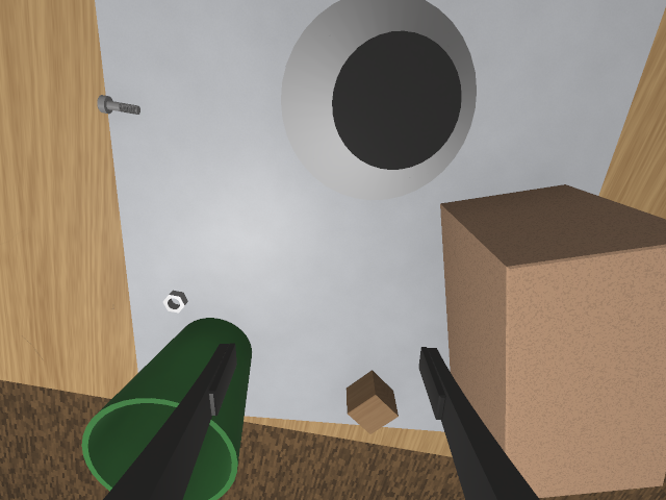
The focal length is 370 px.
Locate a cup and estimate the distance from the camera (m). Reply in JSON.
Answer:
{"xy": [169, 386], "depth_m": 0.185}

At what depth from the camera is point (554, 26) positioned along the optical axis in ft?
0.65

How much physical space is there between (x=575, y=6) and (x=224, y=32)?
18.5cm

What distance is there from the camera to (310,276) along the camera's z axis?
25.2 centimetres

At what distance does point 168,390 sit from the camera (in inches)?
7.20

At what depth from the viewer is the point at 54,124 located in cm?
22.0

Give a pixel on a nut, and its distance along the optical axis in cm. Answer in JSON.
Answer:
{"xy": [174, 306], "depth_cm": 25.7}

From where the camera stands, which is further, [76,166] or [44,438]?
[44,438]

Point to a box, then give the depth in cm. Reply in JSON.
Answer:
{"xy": [561, 333], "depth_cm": 15.1}

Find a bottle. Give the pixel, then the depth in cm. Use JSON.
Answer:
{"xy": [378, 96], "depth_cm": 8.6}

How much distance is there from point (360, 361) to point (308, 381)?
0.04 meters

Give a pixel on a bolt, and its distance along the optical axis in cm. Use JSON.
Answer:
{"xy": [118, 106], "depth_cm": 20.8}

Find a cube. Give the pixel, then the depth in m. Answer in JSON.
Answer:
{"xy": [370, 402], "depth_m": 0.258}

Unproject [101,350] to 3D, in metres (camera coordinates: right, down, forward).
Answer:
(-0.172, 0.074, 0.277)

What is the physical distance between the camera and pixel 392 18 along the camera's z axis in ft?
0.34

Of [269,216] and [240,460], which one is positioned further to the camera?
[240,460]

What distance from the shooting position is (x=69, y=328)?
0.888 feet

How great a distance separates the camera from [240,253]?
24.6cm

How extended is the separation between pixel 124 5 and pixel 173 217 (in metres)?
0.12

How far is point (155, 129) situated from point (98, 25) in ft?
0.19

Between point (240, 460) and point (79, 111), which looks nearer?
point (79, 111)

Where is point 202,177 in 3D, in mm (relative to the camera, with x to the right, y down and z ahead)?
(-80, -44, 229)

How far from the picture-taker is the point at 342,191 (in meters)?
0.13
